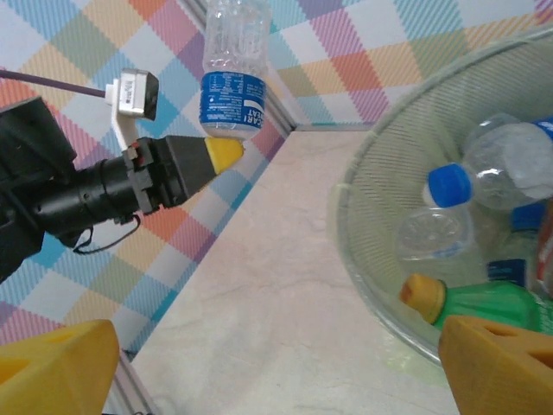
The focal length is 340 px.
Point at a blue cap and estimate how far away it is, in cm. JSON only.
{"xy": [450, 186], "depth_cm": 24.1}
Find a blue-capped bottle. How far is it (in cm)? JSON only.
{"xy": [238, 23], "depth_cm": 30.5}
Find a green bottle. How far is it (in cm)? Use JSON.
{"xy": [502, 302], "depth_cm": 20.2}
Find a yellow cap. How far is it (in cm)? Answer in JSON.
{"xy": [423, 293], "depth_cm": 20.7}
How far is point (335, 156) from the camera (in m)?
0.768
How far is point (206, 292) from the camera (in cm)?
74.8
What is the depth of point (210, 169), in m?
0.310
